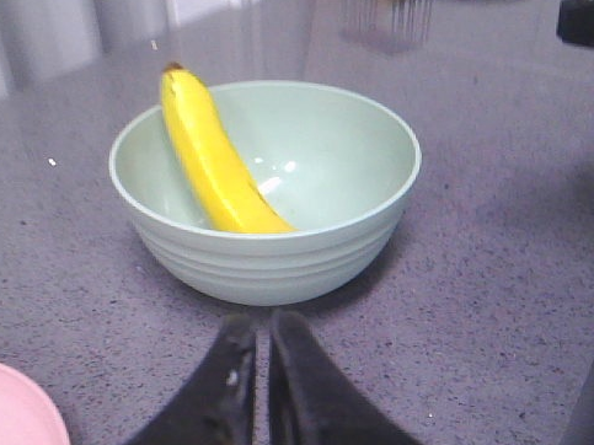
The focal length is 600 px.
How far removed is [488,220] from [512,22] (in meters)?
0.551

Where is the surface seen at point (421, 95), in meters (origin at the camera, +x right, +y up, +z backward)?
(0.142, 0.146, -0.704)

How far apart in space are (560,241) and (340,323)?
7.89 inches

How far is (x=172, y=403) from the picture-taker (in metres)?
0.079

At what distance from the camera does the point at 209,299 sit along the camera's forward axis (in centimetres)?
41.0

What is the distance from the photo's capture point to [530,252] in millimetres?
470

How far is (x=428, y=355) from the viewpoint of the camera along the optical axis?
1.244 ft

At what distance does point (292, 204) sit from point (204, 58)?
380mm

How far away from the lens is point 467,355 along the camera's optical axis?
38.1 centimetres

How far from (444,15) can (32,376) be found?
2.720ft

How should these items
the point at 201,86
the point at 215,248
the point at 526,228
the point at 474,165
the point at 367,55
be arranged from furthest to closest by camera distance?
the point at 367,55 → the point at 474,165 → the point at 526,228 → the point at 201,86 → the point at 215,248

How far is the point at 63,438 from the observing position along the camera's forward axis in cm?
28.8

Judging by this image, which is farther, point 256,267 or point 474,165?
point 474,165

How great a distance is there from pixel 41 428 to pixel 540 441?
25.8 centimetres

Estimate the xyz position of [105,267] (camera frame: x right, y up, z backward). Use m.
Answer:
(-0.138, -0.032, -0.431)

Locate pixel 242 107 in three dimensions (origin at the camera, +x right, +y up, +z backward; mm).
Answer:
(-43, 90, -473)

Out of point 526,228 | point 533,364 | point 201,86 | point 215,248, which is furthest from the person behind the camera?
point 526,228

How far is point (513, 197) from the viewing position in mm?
533

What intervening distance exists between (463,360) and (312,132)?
20.4cm

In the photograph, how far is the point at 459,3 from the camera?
3.357 ft

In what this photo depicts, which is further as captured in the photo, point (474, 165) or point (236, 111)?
point (474, 165)

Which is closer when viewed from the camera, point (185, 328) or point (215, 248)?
point (215, 248)

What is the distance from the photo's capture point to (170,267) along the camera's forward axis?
0.357 m
